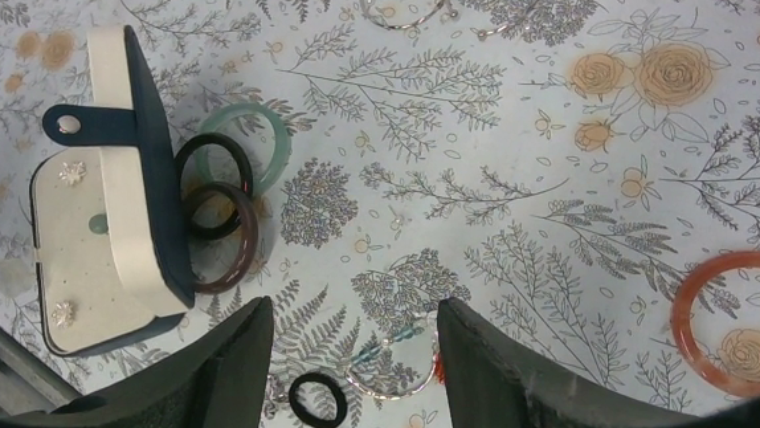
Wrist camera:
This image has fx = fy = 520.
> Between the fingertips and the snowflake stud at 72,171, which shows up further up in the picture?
the snowflake stud at 72,171
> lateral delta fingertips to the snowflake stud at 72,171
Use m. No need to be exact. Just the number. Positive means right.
-0.22
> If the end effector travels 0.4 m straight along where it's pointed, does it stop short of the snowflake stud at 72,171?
no
